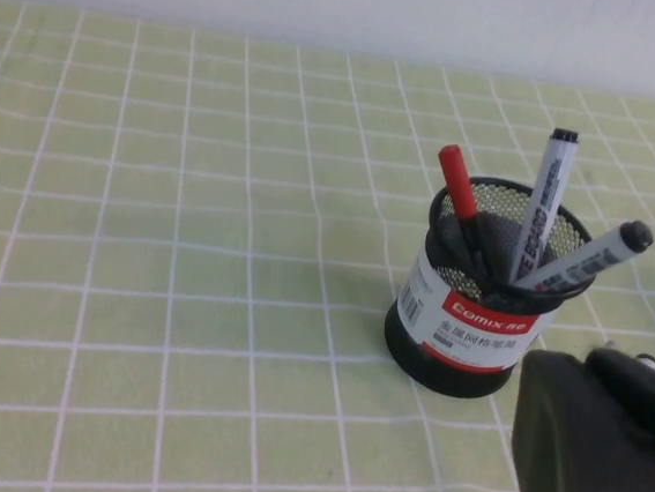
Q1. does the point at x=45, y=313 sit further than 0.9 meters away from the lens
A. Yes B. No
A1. B.

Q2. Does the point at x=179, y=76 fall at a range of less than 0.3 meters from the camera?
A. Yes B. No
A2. B.

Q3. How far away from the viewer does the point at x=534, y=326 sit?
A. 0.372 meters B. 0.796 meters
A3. A.

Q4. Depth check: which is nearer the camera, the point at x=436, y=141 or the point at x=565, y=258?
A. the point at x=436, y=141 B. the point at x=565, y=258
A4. B.

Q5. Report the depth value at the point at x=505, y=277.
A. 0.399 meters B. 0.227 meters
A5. A.

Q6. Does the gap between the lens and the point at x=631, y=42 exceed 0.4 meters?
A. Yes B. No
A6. A.

